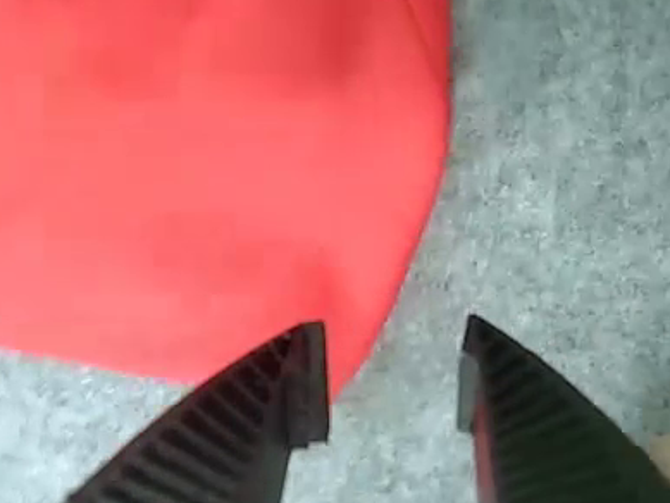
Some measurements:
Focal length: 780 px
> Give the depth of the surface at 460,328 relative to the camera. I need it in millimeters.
195 mm.
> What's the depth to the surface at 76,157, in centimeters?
14.9 cm.
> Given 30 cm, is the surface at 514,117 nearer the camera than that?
Yes.
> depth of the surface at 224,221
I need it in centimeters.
16.2 cm.
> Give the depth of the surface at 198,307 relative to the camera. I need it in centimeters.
17.1 cm.
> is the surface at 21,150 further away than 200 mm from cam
No.
